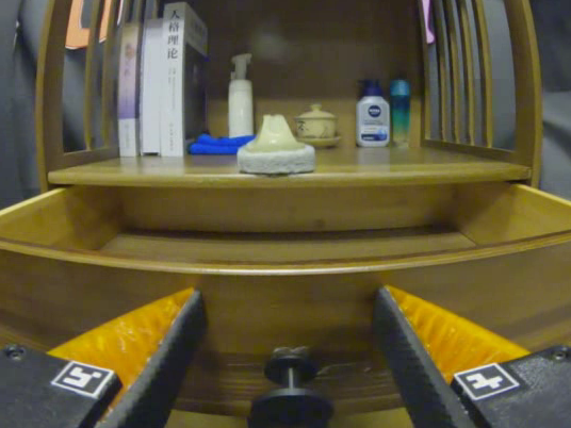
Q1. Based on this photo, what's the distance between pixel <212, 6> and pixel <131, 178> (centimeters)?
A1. 48.3 centimeters

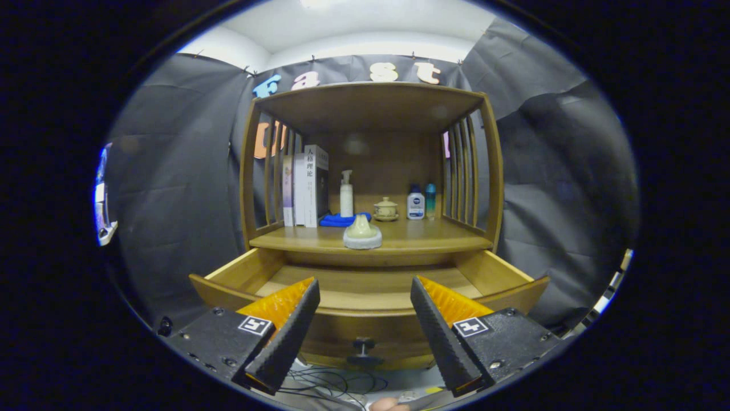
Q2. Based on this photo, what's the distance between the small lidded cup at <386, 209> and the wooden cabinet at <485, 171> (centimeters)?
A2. 68.3 centimeters

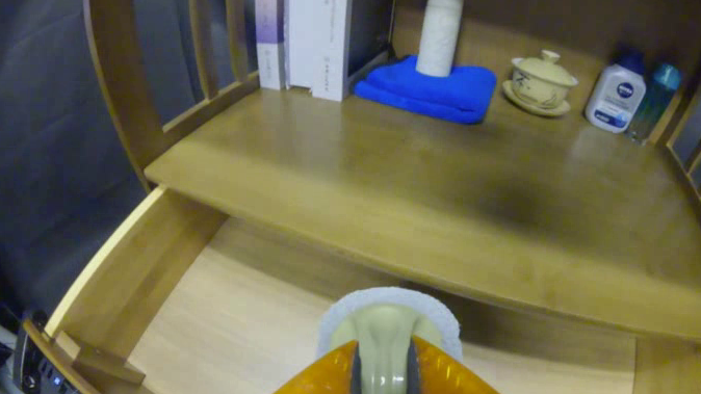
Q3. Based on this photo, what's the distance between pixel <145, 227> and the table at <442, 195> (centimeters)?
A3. 24.2 centimeters

